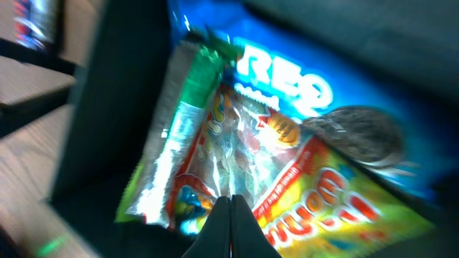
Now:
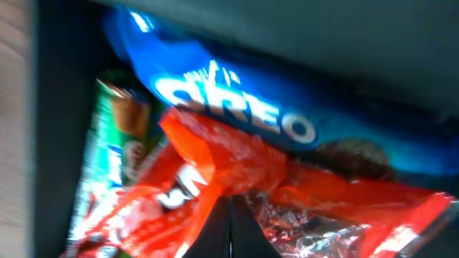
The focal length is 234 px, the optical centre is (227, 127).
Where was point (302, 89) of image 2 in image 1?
[326, 55]
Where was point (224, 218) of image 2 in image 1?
on the gripper
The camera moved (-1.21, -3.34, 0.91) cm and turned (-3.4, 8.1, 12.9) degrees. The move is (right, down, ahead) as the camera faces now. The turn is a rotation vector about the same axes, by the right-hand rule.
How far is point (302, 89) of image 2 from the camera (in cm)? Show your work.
Match in image 1: (326, 55)
Lens distortion: small
With the camera's turn undone = (326, 55) rotated by (3.4, -8.1, -12.9) degrees = (272, 27)
Shift in y = 27 − 89 = -62 px
Pixels from centre = 27 − 127 = -100 px
Depth = (focal length × move down − pixels from centre × move ahead) ÷ shift = (234 × (-3.34) − (-100) × 0.91) ÷ (-62) = (-781.56 − (-91)) ÷ (-62) = -690.56 ÷ (-62) = 11.1 cm
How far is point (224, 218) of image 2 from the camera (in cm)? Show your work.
Match in image 1: it moves with the camera, so can't triangulate
Estimated depth ≈ 7.5 cm
